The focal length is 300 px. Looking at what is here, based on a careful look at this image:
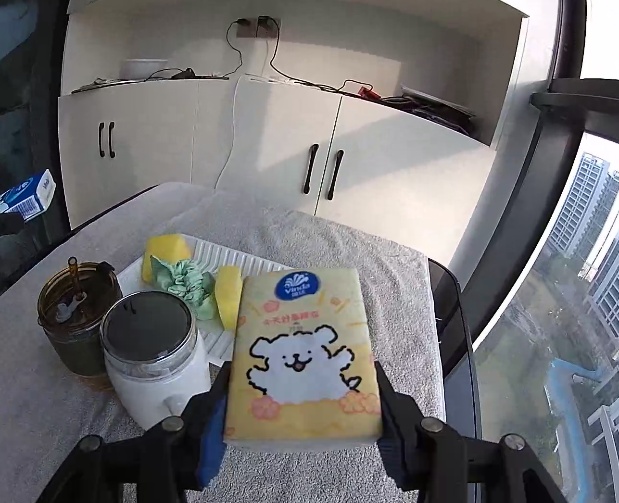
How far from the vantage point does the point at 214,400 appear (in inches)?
3.21

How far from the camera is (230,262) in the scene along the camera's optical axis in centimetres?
44.3

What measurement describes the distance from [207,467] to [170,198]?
678 millimetres

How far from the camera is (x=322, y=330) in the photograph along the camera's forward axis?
0.341 feet

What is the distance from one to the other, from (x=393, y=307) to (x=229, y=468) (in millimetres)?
338

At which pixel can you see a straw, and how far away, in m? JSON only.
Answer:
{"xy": [75, 277], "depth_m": 0.188}

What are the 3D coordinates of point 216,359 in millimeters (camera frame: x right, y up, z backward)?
(-104, -118, -300)

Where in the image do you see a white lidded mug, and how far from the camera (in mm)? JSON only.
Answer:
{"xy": [156, 358], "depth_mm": 163}

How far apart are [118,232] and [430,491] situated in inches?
23.39

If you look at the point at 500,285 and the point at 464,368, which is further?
the point at 500,285

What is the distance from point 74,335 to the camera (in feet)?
0.581

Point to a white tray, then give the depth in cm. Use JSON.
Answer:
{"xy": [227, 253], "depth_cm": 44.3}

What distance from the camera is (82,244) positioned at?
1.414 ft

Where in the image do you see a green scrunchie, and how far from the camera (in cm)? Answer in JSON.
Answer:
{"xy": [182, 280], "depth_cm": 32.7}

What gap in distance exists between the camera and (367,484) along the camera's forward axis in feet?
0.688

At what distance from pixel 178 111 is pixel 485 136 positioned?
817 mm

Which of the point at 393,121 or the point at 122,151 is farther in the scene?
the point at 122,151

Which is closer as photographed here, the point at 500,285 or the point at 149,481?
the point at 149,481

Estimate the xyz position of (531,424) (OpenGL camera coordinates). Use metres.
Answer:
(1.031, -0.732, -0.877)

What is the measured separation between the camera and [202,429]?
0.220 feet

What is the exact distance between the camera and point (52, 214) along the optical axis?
991mm

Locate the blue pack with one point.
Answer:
[23, 196]
